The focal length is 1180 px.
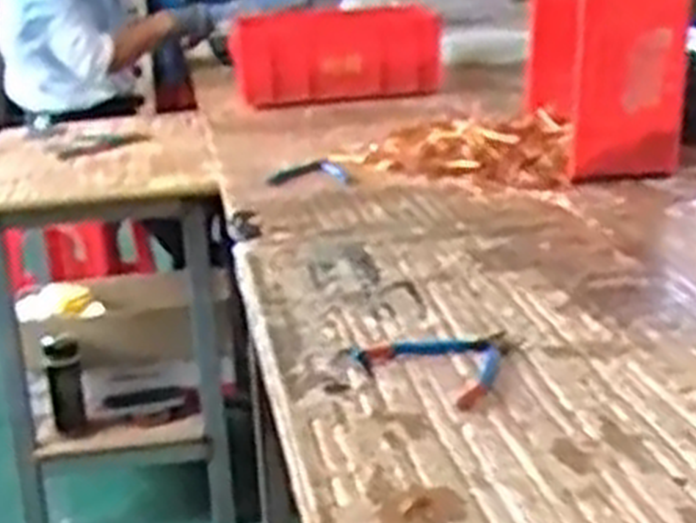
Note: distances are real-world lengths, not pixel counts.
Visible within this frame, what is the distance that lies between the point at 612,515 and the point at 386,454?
182 mm

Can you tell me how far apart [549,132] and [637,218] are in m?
0.342

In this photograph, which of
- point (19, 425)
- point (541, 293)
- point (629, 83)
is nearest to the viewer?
point (541, 293)

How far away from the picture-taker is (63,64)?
2.851 meters

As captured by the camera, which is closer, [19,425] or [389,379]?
[389,379]

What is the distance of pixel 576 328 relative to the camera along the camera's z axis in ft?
3.776

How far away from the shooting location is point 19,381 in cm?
227.9

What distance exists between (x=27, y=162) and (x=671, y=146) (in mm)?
1354

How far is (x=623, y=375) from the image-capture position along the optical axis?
1046mm

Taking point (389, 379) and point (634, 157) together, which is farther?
point (634, 157)

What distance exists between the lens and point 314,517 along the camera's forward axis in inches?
33.31

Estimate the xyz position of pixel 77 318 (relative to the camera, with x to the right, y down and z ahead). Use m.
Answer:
(-0.550, 0.116, 2.381)

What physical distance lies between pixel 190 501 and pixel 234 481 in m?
0.229

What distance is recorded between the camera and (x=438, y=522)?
82.1 cm

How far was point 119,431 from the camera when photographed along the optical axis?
7.656 ft

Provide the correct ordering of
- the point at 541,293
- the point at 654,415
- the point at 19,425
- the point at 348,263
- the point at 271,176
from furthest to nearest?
the point at 19,425
the point at 271,176
the point at 348,263
the point at 541,293
the point at 654,415

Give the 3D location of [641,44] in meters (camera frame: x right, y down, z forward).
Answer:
(0.390, -0.289, 1.605)

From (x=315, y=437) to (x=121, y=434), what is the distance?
145.7cm

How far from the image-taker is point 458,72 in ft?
8.028

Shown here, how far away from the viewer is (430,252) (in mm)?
1390

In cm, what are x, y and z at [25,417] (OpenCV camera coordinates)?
(-62.3, 30.2, 225.8)

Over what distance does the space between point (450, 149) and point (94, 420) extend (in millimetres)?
987

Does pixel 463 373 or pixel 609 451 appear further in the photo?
pixel 463 373
